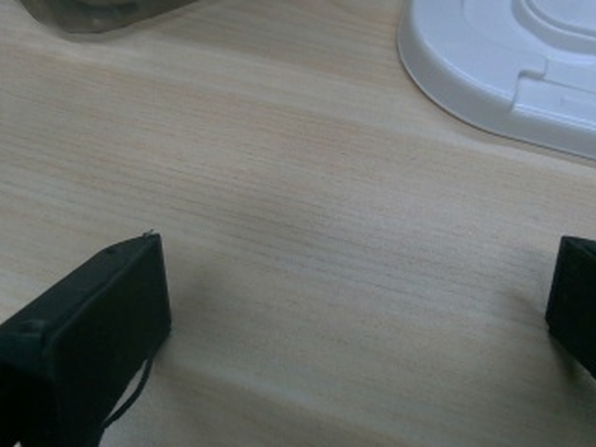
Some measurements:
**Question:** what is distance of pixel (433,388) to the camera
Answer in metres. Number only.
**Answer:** 0.088

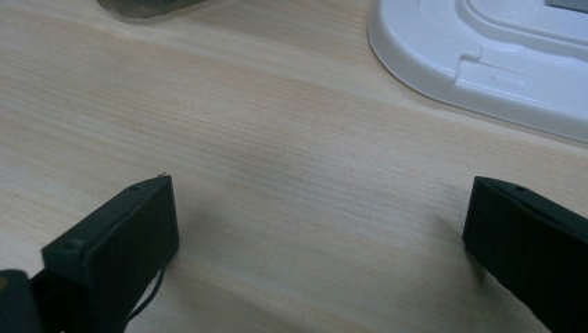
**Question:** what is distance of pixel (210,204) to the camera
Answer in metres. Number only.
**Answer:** 0.102

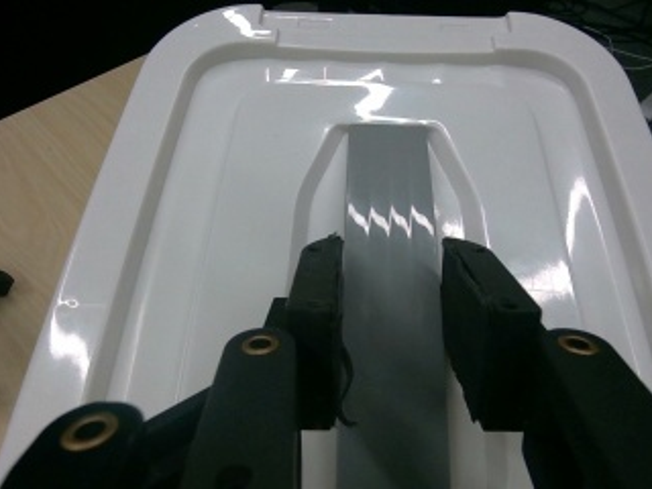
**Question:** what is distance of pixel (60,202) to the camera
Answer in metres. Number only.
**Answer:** 0.428

